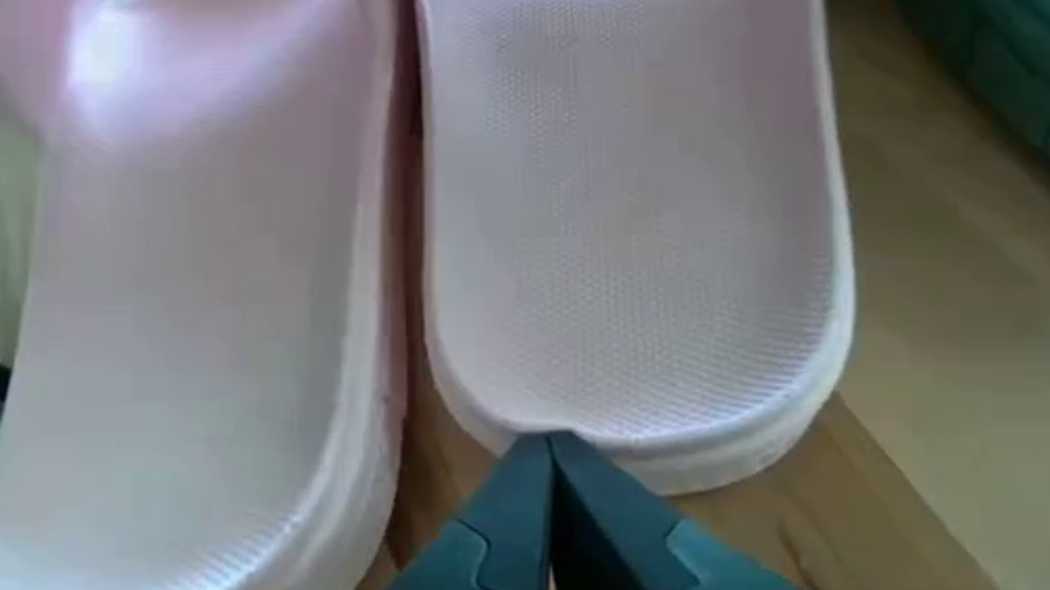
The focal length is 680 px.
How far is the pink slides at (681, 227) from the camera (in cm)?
11.3
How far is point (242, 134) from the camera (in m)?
0.149
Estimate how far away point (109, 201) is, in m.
0.148
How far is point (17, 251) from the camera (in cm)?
19.0
